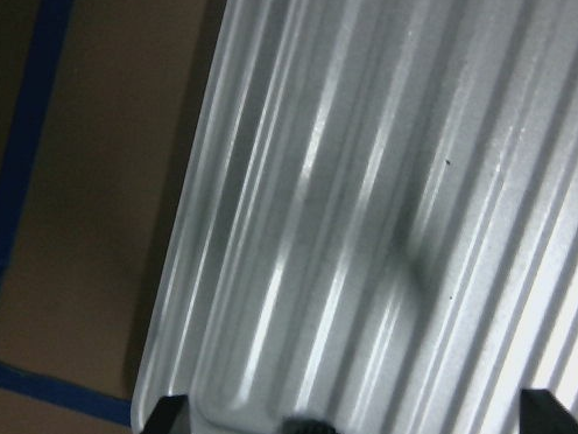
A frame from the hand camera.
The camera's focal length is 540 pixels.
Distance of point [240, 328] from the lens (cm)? 18.4
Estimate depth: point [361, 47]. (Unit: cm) 16.5
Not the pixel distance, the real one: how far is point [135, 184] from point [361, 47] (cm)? 8.5
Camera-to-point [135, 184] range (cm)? 17.9
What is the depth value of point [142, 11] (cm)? 16.9
